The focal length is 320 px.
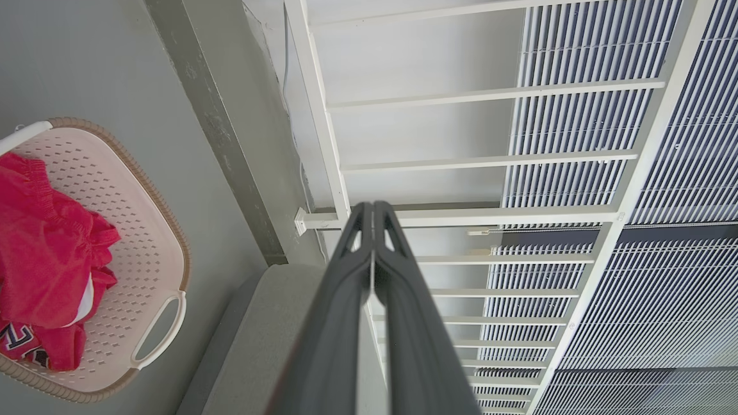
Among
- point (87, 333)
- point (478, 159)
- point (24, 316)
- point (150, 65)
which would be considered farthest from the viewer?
point (478, 159)

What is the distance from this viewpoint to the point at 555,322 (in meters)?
1.21

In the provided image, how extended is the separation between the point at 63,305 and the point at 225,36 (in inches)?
23.54

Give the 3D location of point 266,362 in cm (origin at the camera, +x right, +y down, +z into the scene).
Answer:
(-18.8, 28.4, 57.4)

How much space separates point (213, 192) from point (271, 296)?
0.917 feet

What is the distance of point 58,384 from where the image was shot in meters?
0.29

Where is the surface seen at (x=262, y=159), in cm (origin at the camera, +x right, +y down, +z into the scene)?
(-28.2, -12.7, 81.1)

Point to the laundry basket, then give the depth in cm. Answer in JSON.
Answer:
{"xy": [137, 243], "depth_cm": 44.3}

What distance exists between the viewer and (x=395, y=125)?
3.435 feet

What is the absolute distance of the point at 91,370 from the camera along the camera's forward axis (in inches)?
13.81

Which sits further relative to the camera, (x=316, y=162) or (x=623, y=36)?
(x=316, y=162)

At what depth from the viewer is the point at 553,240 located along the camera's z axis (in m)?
1.07

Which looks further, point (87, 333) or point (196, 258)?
point (196, 258)

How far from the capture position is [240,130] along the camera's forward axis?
0.71m

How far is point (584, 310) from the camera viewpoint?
112.2cm

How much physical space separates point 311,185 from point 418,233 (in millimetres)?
454

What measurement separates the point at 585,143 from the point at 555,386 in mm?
1338

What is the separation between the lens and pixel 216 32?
62.9cm
